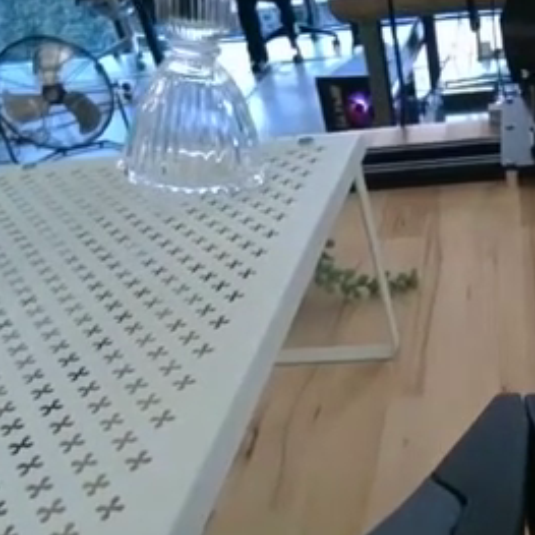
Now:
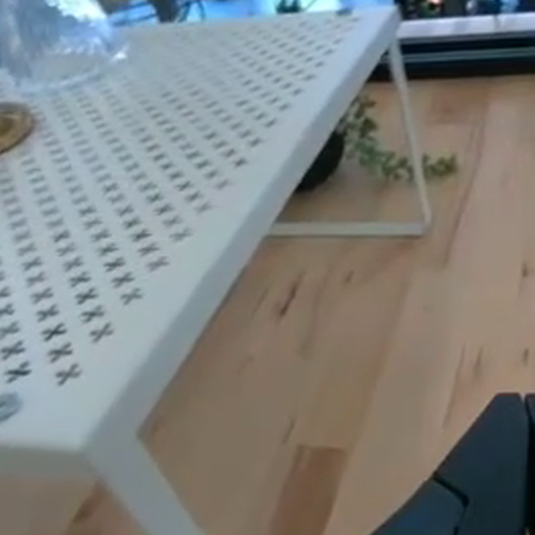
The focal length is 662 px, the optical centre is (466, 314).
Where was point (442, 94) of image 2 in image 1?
[392, 205]
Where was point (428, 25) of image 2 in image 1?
[368, 135]
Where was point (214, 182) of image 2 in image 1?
[190, 346]
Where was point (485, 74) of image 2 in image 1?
[433, 183]
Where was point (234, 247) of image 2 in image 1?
[225, 429]
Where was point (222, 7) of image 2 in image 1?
hidden
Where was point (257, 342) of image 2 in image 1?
[221, 493]
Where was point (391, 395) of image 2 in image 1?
out of view
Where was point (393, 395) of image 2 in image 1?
out of view
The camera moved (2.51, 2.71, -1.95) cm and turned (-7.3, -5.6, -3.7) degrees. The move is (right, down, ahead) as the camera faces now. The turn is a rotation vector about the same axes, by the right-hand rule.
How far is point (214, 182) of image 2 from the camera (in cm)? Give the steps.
Same point in image 1: (190, 346)
Lens distortion: small
Corrected for the turn = (190, 346) rotated by (7.3, 5.6, 3.7) degrees = (264, 247)
Disparity in y = 247 − 182 = 65 px
Pixels from centre = 247 − 314 = -67 px
Depth = (focal length × move down − pixels from centre × move ahead) / disparity = (662 × 2.71 − (-67) × (-1.95)) / 65 = (1794.02 − 130.65) / 65 = 1663.37 / 65 = 25.6 cm
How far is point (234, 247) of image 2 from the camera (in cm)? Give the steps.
Same point in image 1: (225, 429)
Lens distortion: small
Corrected for the turn = (225, 429) rotated by (7.3, 5.6, 3.7) degrees = (295, 328)
Disparity in y = 328 − 247 = 81 px
Pixels from centre = 328 − 314 = 14 px
Depth = (focal length × move down − pixels from centre × move ahead) / disparity = (662 × 2.71 − 14 × (-1.95)) / 81 = (1794.02 − (-27.3)) / 81 = 1821.32 / 81 = 22.5 cm
